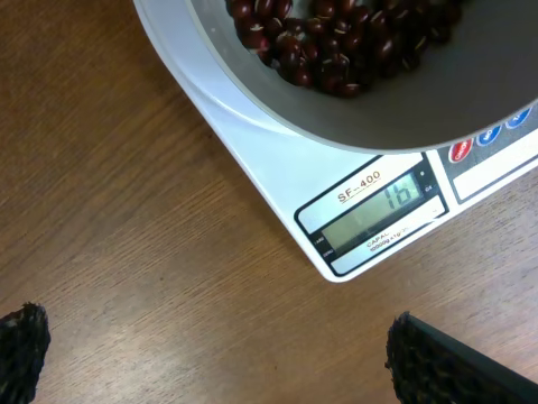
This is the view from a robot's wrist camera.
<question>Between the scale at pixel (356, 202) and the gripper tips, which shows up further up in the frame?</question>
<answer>the scale at pixel (356, 202)</answer>
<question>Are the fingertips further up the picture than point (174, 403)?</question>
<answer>yes</answer>
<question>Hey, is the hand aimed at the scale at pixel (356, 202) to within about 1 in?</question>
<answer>no</answer>
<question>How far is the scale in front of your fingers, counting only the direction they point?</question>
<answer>3.6 in</answer>
